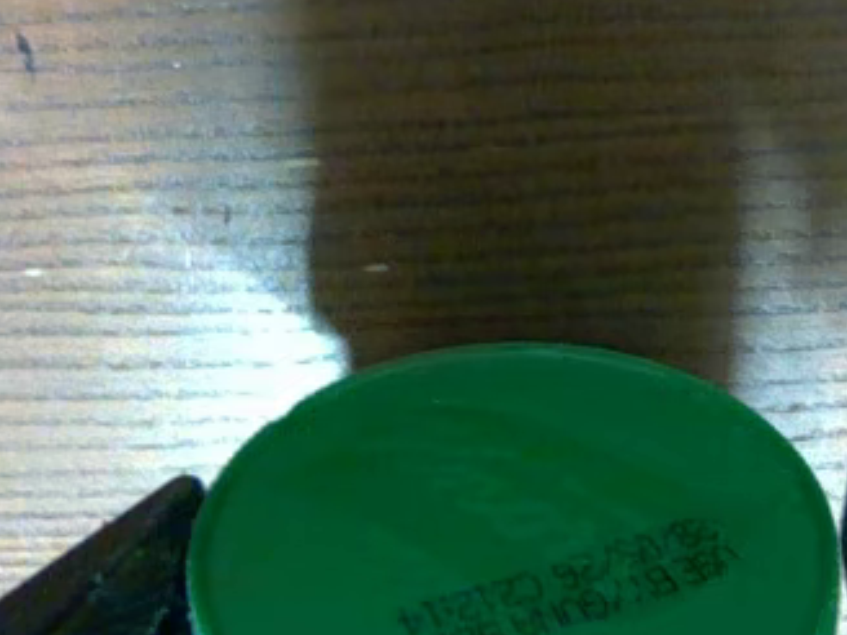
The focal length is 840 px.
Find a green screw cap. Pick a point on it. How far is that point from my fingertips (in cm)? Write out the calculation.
Where the fingertips would meet: pixel (512, 543), depth ≈ 9.5 cm
Green screw cap: pixel (517, 527), depth ≈ 8.2 cm
Ahead = object depth − fingertip depth = 8.2 − 9.5 = -1.3 cm
Right of the fingertips ≈ 0.1 cm
Down from the fingertips ≈ -0.6 cm
Straight-line distance = √(ahead² + right² + down²) = √((-1.3)² + 0.1² + (-0.6)²) = 1.4 cm
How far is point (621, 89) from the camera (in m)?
0.107
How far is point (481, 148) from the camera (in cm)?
11.1
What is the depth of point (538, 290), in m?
0.118
